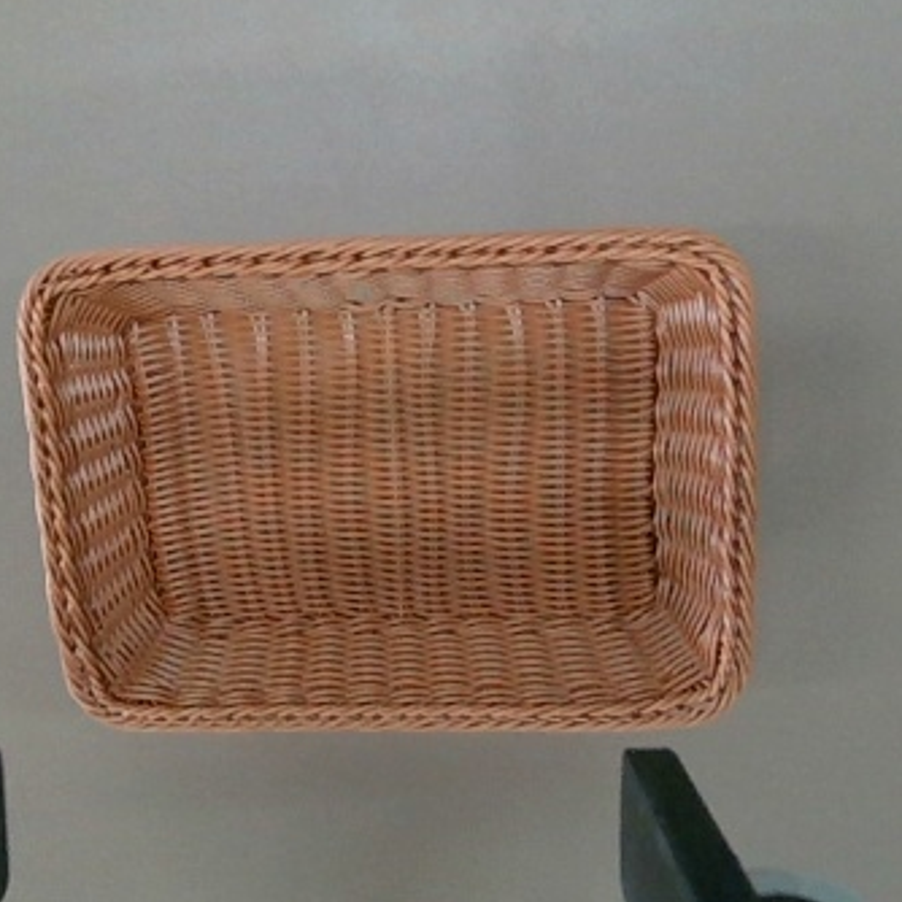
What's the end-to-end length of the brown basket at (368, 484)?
340 mm
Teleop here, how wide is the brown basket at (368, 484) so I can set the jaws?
239 mm
